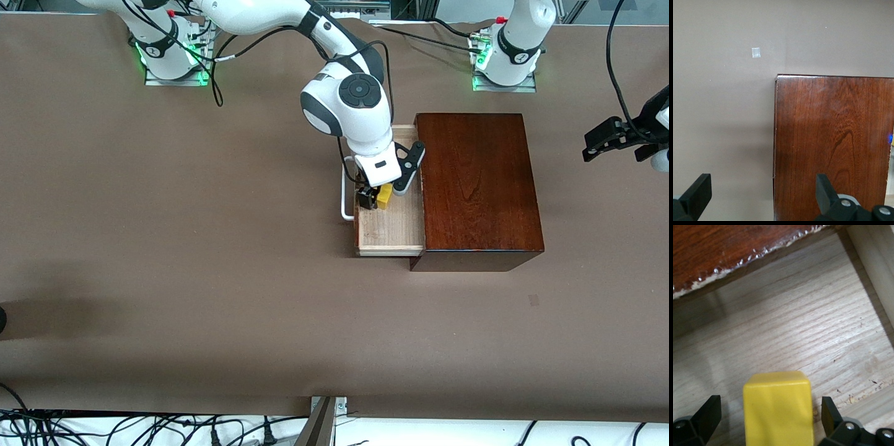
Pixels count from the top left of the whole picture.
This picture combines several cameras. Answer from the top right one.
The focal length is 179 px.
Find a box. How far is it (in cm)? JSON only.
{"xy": [834, 147], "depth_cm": 38.5}
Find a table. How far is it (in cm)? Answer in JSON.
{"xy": [700, 115], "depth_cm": 57.3}
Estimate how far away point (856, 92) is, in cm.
37.0
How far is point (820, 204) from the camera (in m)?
0.137
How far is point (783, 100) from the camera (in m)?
0.365
